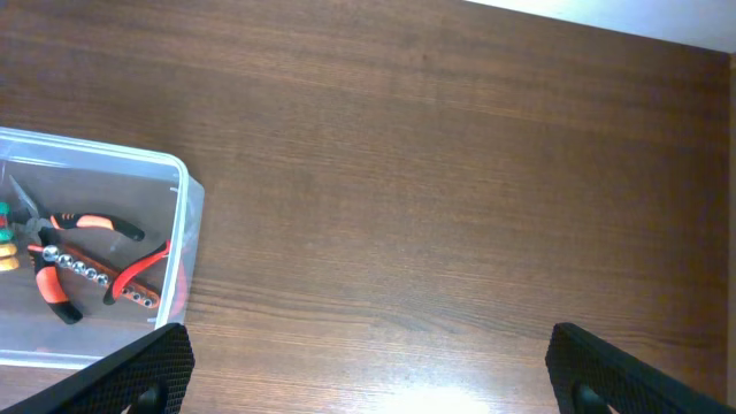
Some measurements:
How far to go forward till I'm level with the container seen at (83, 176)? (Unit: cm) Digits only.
30.6
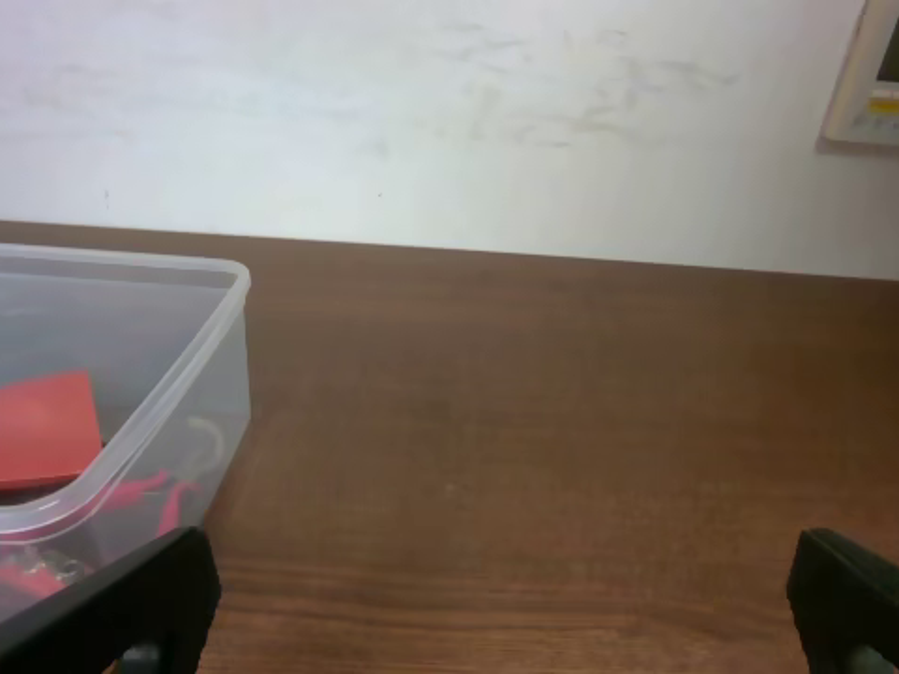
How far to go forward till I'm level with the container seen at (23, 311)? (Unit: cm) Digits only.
23.9
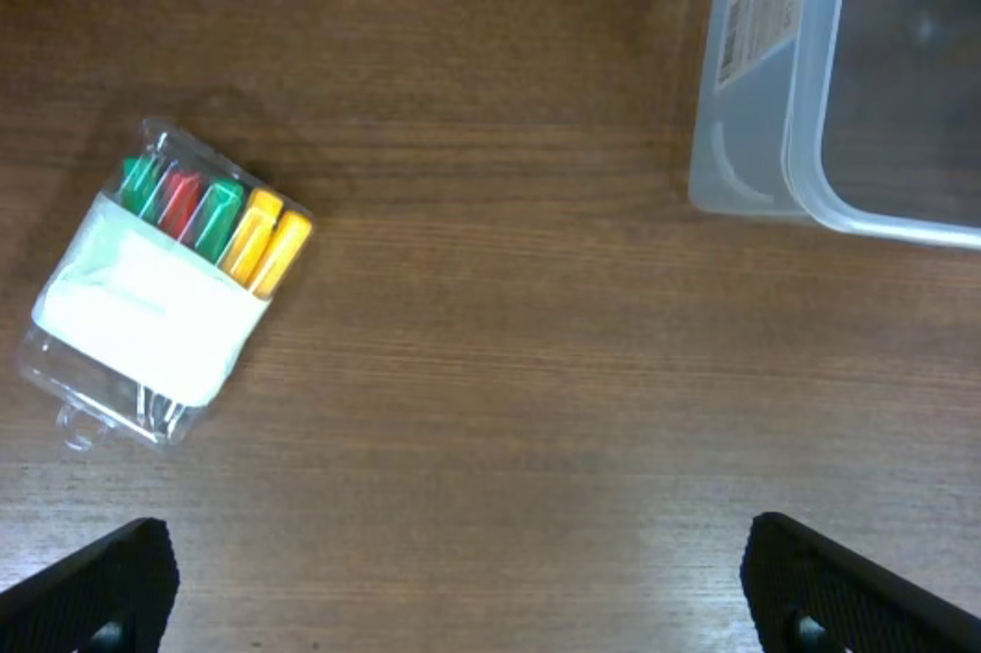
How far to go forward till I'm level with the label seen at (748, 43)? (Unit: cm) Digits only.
16.3
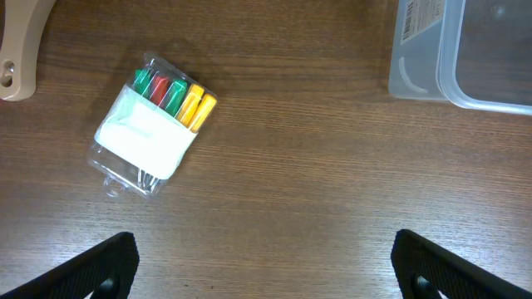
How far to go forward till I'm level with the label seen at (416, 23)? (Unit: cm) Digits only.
14.2
